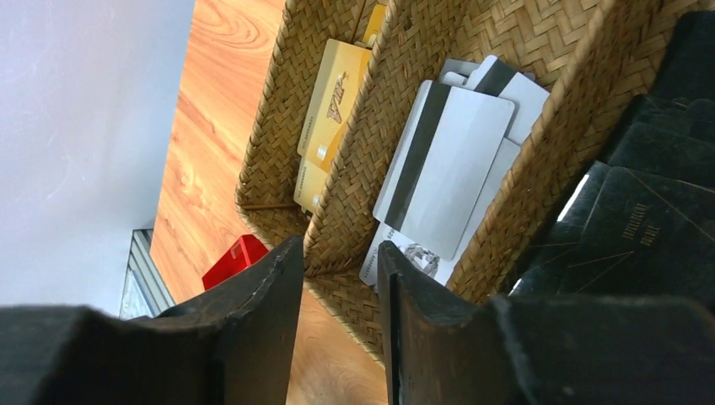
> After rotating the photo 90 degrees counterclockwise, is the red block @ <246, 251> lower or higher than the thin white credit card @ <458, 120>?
Lower
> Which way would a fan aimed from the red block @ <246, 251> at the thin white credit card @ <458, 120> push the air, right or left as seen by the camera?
Right
